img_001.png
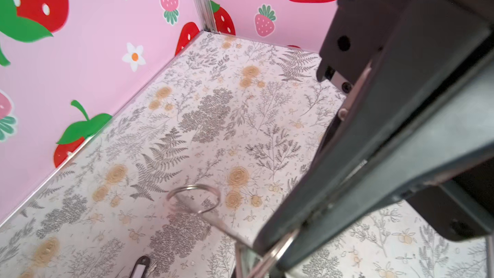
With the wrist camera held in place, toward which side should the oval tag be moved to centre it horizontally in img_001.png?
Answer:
right
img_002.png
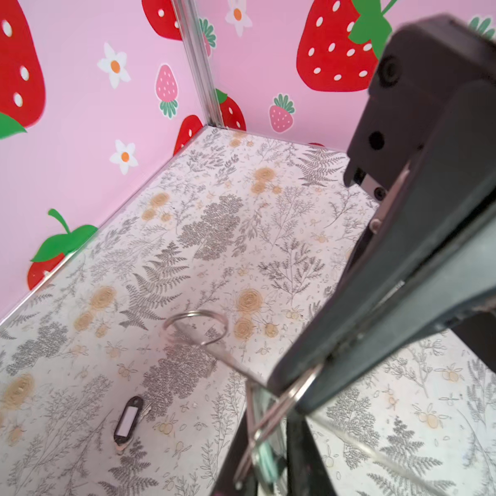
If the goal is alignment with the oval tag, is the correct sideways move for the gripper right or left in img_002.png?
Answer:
left
